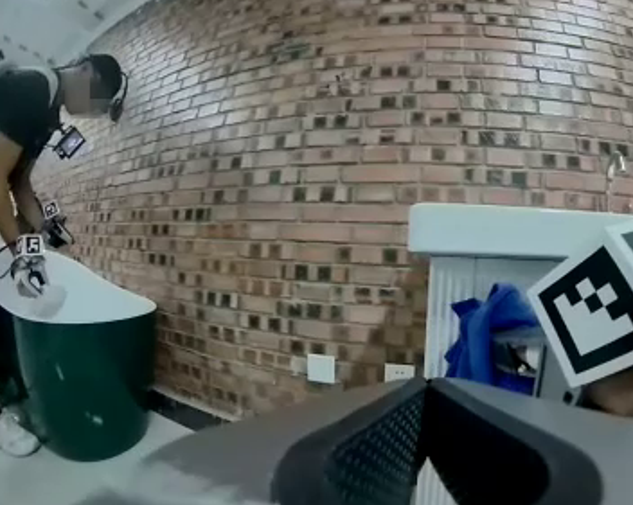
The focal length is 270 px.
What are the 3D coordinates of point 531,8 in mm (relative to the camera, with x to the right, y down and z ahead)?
(684, -920, 560)

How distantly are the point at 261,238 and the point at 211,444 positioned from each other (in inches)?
35.39

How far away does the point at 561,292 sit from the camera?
106 mm

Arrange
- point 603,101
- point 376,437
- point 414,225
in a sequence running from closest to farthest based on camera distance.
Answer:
point 376,437
point 414,225
point 603,101

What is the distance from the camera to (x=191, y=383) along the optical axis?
1094 mm

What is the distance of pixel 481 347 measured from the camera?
192mm

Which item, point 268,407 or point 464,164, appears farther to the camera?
point 268,407

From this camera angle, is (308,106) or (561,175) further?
(308,106)

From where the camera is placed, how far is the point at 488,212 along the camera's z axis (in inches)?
8.34

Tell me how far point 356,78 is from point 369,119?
177 mm

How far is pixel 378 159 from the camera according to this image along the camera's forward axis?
0.78 m

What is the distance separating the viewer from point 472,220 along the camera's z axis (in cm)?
21.8

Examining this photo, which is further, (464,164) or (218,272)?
(218,272)

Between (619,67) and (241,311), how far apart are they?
1.59m

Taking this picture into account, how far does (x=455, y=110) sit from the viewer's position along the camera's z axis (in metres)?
0.68

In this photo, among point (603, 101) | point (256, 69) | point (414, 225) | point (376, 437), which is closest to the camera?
point (376, 437)

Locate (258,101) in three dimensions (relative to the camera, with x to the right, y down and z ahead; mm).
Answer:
(-249, -559, 999)

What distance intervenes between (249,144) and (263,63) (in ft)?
1.18

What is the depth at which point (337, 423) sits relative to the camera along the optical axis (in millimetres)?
74

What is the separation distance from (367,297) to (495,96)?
0.74 m

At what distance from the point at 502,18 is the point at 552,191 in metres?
0.68

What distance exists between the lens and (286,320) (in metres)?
0.89

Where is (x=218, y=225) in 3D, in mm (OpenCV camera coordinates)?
(-358, -94, 1035)
